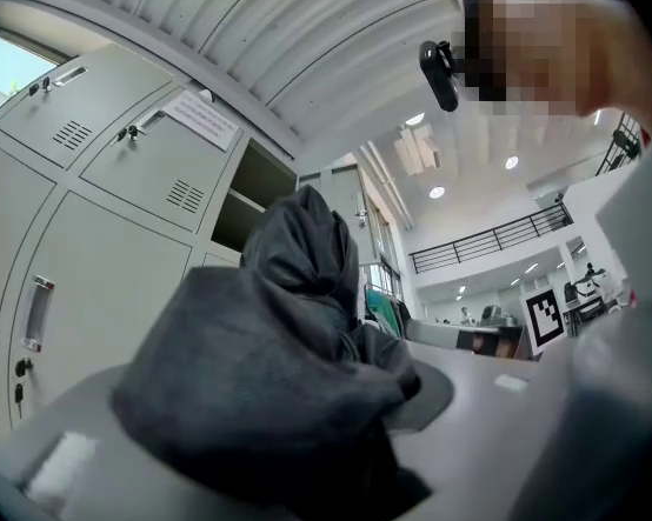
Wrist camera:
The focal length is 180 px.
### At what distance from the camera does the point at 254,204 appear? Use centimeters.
52.8 centimeters

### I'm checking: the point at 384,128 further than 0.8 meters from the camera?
Yes

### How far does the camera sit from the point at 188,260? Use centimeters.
28.3 centimeters

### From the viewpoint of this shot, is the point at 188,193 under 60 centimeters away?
Yes

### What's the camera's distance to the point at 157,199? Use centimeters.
24.4 centimeters

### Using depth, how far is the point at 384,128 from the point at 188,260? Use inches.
63.4 inches

